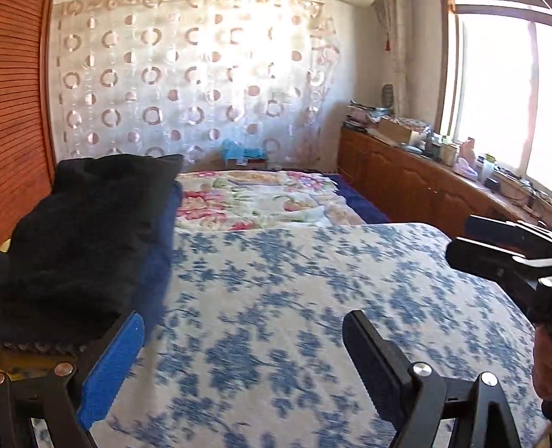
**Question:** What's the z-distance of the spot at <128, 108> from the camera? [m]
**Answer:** ~1.578 m

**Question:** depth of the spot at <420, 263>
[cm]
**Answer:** ~36.9 cm

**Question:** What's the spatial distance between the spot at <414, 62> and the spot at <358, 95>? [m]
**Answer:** ~0.600 m

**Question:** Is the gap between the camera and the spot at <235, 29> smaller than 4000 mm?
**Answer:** yes

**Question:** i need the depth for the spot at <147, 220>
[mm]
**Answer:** ~223 mm

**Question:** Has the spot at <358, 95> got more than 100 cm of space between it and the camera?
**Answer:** yes

